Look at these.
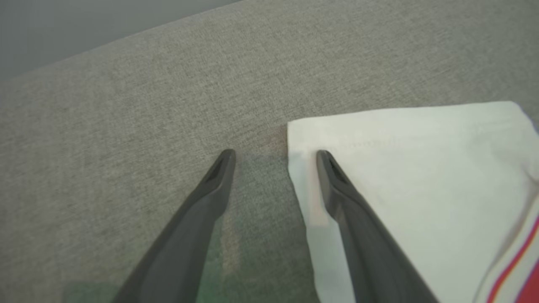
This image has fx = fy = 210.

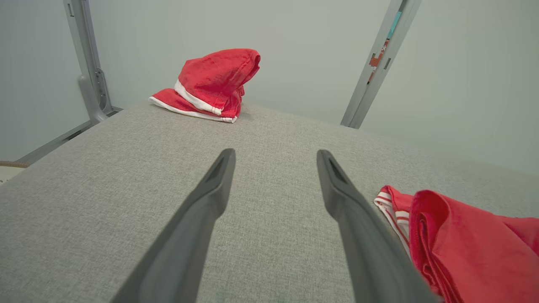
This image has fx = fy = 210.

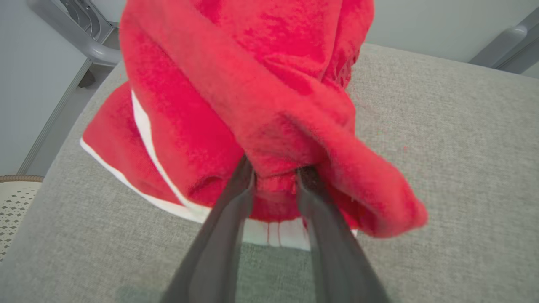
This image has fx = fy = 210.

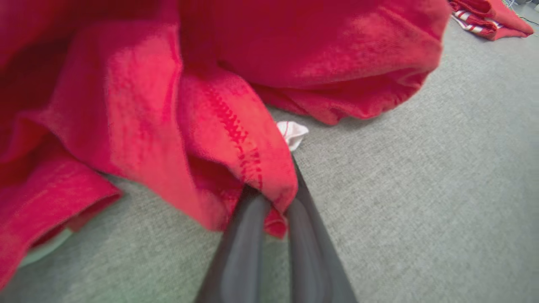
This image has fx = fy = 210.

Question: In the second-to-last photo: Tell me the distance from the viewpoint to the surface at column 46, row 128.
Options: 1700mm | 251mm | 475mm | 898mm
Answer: 475mm

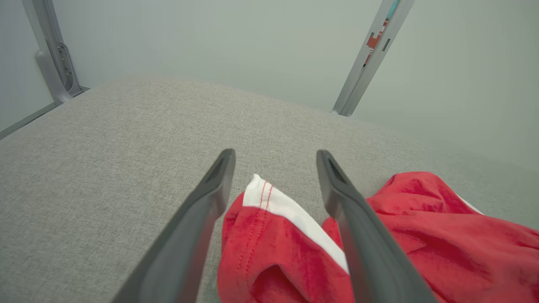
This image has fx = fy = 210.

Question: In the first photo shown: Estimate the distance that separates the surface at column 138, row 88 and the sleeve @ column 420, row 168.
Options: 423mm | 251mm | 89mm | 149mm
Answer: 149mm

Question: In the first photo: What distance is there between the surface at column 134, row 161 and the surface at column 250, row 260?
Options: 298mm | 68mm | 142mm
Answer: 68mm

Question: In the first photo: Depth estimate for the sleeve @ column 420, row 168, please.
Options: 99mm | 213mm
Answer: 99mm

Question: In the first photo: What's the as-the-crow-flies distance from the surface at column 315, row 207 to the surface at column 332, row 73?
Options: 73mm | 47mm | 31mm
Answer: 73mm

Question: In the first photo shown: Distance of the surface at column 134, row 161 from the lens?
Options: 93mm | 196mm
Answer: 93mm

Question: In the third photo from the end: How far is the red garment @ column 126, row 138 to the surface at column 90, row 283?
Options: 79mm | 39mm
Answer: 79mm

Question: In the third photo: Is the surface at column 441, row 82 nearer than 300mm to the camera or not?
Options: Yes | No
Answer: Yes

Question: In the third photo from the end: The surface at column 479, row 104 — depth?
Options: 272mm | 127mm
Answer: 127mm

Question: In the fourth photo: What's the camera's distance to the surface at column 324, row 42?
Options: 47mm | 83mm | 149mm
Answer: 83mm

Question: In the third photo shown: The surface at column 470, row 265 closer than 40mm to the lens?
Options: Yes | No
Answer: No

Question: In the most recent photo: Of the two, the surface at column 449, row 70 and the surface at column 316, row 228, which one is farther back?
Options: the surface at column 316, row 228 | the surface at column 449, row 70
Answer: the surface at column 449, row 70

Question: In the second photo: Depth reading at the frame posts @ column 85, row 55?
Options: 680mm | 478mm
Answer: 680mm

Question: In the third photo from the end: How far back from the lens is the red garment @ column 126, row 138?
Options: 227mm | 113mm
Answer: 113mm

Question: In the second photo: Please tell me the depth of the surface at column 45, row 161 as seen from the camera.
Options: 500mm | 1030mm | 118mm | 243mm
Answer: 243mm

